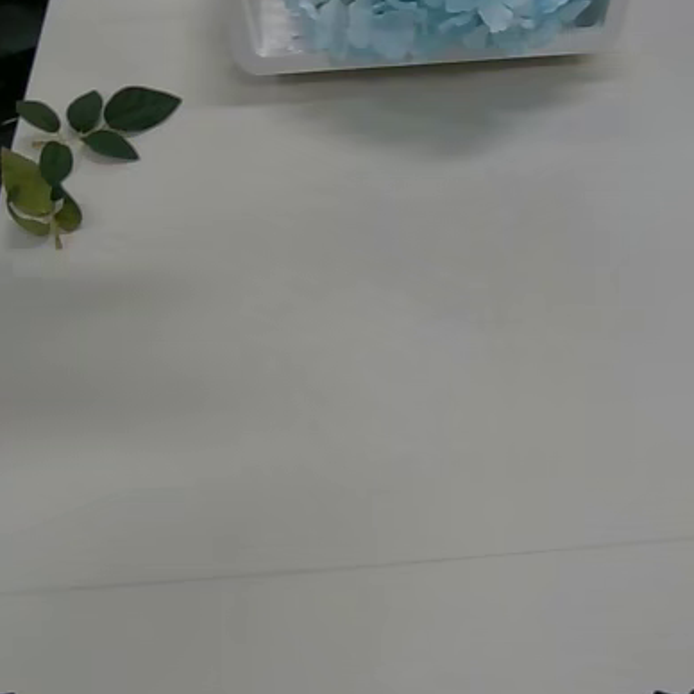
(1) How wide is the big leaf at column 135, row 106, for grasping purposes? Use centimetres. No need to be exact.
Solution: ~7 centimetres
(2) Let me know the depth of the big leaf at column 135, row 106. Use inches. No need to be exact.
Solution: ~27 inches
